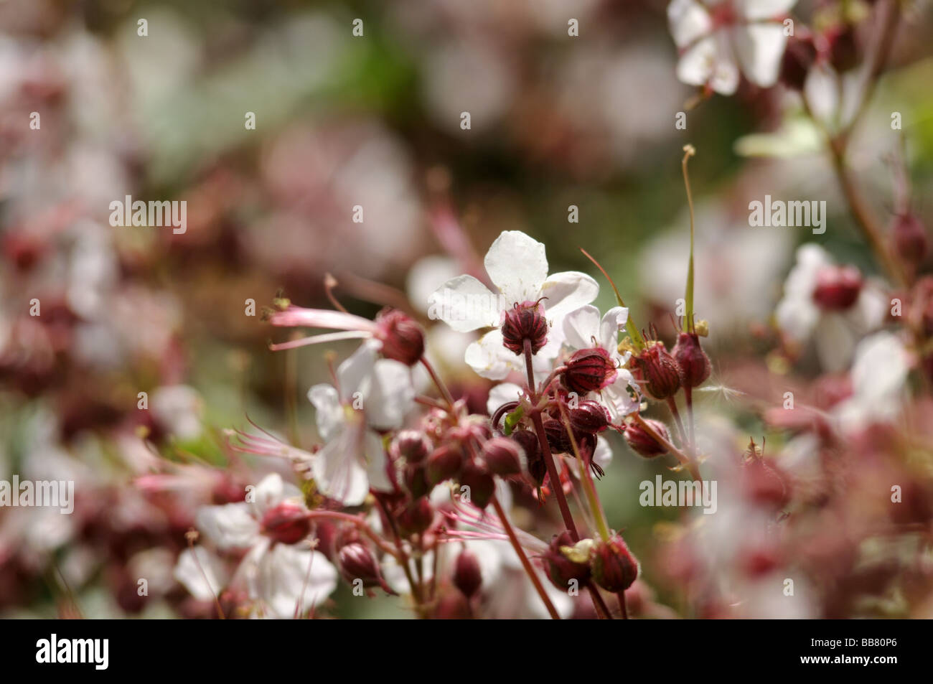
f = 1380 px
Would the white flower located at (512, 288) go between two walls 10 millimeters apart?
No.

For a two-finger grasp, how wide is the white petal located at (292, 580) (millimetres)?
Close to 13 millimeters.

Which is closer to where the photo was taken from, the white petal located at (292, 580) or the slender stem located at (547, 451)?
the slender stem

